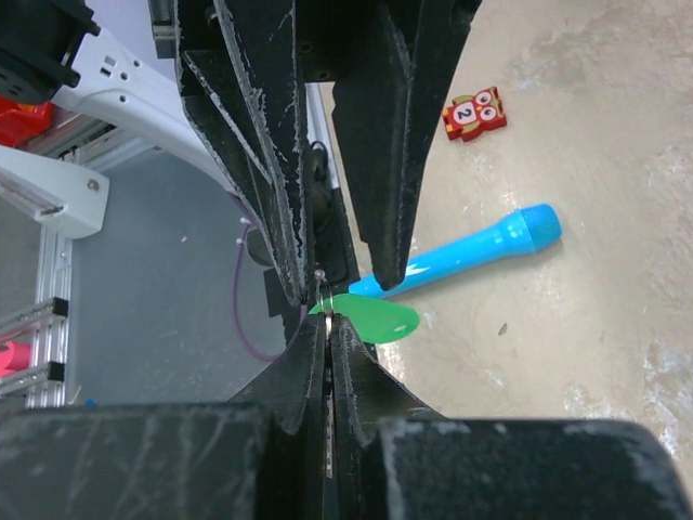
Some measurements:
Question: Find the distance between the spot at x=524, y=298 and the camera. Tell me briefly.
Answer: The spot at x=524, y=298 has a depth from the camera of 49.6 centimetres.

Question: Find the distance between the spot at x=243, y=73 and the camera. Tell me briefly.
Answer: The spot at x=243, y=73 has a depth from the camera of 10.7 centimetres.

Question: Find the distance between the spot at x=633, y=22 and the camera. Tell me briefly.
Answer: The spot at x=633, y=22 has a depth from the camera of 54.6 centimetres.

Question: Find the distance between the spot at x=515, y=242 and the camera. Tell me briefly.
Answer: The spot at x=515, y=242 has a depth from the camera of 47.6 centimetres.

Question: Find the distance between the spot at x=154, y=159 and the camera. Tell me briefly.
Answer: The spot at x=154, y=159 has a depth from the camera of 79.6 centimetres.

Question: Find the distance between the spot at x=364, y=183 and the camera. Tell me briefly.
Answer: The spot at x=364, y=183 has a depth from the camera of 14.9 centimetres.

